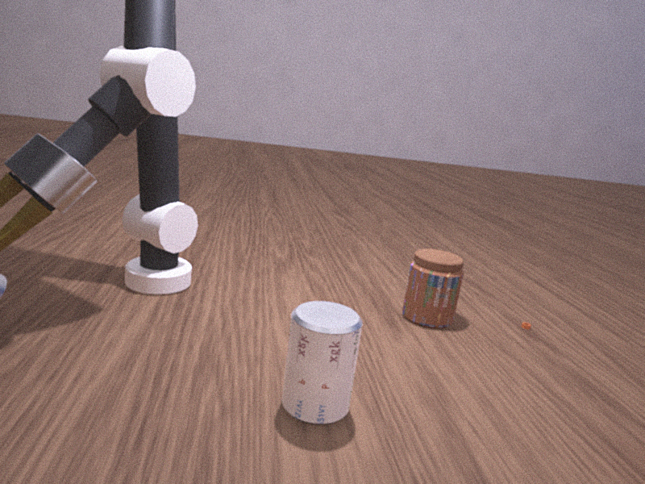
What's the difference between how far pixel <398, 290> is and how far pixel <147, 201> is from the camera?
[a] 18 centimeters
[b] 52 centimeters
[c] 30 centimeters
a
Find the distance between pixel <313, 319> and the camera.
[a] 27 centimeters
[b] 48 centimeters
b
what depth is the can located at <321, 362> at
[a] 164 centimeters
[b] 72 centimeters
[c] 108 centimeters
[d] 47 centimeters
d
